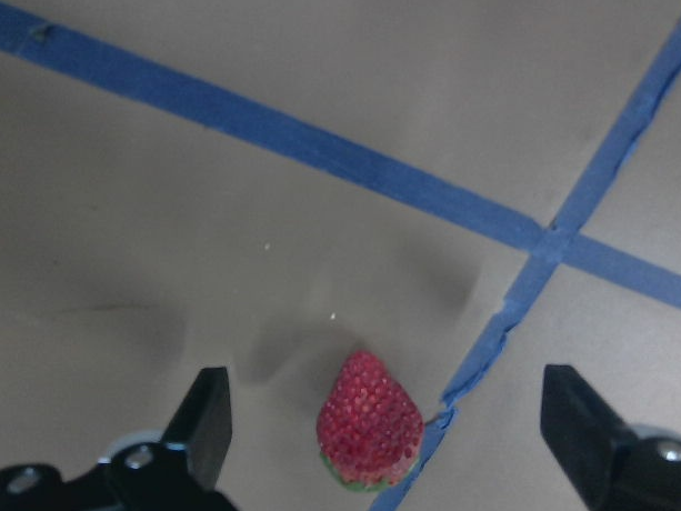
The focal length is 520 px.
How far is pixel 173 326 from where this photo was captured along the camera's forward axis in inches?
5.74

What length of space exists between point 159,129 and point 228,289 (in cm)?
4.5

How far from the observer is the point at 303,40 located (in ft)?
0.388

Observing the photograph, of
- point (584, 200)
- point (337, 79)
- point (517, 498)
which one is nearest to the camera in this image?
point (337, 79)

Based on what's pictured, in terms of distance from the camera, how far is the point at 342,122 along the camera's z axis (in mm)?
127

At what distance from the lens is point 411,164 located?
134mm

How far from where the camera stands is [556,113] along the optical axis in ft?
0.433

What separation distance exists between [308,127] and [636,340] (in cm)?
12.7

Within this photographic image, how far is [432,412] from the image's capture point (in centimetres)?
17.1

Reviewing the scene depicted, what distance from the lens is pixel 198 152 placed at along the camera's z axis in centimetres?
12.6

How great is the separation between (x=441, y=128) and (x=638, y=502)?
0.293 ft

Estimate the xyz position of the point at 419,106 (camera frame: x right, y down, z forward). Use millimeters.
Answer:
(19, -37, 127)

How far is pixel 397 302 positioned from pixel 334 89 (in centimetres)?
6.2

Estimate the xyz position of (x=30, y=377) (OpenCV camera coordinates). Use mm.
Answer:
(-88, 34, 148)

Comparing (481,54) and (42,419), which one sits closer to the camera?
(481,54)

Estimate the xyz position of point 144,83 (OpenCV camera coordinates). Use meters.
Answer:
(-0.044, -0.039, 0.118)

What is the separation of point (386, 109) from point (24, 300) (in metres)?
0.106

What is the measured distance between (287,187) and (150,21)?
4.8cm

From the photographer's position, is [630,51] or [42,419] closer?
[630,51]

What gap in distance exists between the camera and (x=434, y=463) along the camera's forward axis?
0.182m

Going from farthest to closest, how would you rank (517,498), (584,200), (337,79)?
(517,498) > (584,200) > (337,79)

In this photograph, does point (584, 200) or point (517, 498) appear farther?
point (517, 498)

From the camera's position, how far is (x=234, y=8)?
11.4cm
